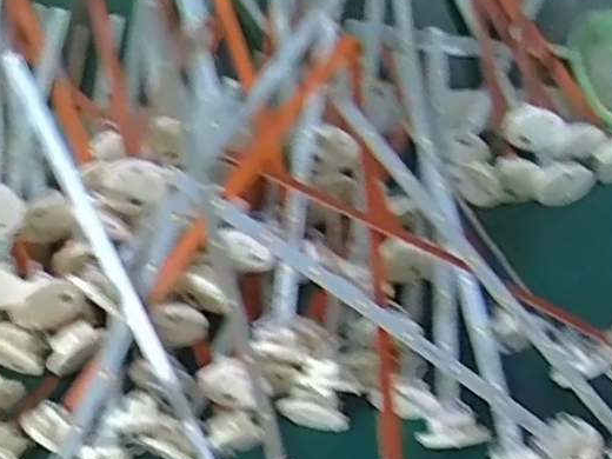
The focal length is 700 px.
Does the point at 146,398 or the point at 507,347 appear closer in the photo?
the point at 146,398

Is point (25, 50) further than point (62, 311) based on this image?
Yes

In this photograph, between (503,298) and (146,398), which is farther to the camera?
(503,298)

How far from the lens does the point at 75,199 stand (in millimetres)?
395

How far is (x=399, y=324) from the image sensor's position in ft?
1.35

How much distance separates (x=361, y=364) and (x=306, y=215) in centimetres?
9.8

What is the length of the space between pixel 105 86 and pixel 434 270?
0.29m

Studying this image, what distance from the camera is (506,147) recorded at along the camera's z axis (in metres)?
0.55

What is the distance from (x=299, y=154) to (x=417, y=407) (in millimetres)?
182

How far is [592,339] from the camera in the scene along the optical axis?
452mm

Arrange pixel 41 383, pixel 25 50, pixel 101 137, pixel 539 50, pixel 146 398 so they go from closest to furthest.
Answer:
pixel 146 398 < pixel 41 383 < pixel 101 137 < pixel 25 50 < pixel 539 50

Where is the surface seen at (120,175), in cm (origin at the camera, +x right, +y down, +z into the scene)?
(-11.0, -3.2, 40.6)

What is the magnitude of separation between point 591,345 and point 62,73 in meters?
0.42

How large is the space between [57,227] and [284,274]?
150 millimetres

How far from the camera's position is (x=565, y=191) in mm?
527

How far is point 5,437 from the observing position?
1.253ft

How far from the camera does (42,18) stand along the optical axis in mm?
576

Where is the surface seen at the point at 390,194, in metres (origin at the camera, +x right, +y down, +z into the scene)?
(0.056, -0.023, 0.483)

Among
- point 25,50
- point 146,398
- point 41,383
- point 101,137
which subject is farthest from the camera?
point 25,50

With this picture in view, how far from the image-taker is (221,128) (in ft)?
1.46

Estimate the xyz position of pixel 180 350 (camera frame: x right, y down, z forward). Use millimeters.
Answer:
(-78, 75, 426)

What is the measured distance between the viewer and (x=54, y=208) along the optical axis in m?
0.43

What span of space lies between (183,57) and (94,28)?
0.13m
